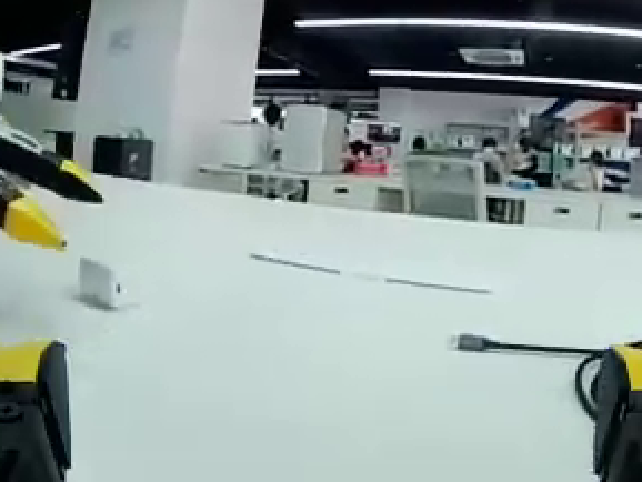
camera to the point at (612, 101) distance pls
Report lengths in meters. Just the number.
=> 4.737
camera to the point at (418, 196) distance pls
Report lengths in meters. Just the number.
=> 2.302
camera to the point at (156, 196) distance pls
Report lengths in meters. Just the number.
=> 1.095
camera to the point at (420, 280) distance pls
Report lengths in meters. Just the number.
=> 0.529
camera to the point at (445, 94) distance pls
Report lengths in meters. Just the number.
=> 5.041
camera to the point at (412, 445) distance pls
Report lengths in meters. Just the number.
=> 0.213
